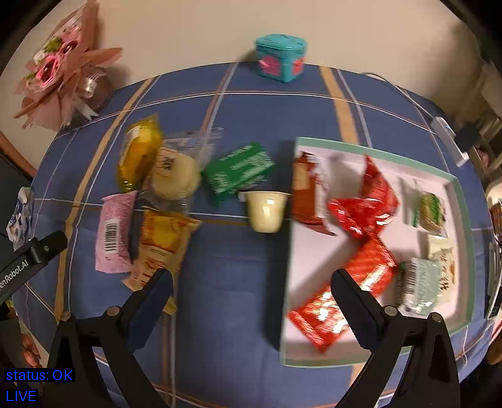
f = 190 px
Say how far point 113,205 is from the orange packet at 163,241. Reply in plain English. The real-world distance between point 113,205 and the orange packet at 163,241 is approximately 9.3 cm.
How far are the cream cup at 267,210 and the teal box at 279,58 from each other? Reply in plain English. The cream cup at 267,210 and the teal box at 279,58 sit about 27.8 cm from each other.
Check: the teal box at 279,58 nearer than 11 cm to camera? No.
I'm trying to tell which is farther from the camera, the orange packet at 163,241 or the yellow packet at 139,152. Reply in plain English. Of the pair the orange packet at 163,241 and the yellow packet at 139,152, the one farther out is the yellow packet.
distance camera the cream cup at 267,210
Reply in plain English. The cream cup at 267,210 is at a depth of 17.5 cm.
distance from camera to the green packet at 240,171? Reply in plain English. Seen from the camera, the green packet at 240,171 lies at a depth of 19.6 cm.
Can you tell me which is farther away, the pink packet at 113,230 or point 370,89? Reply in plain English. Checking the pink packet at 113,230 against point 370,89, the farther from the camera turns out to be point 370,89.
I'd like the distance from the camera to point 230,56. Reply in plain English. The estimated depth of point 230,56 from the camera is 33.1 cm.
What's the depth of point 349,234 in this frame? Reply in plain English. The distance from the camera to point 349,234 is 18.5 cm.
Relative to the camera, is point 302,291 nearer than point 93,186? Yes.
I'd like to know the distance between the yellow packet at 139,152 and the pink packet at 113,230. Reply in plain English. The yellow packet at 139,152 and the pink packet at 113,230 are 9.4 cm apart.
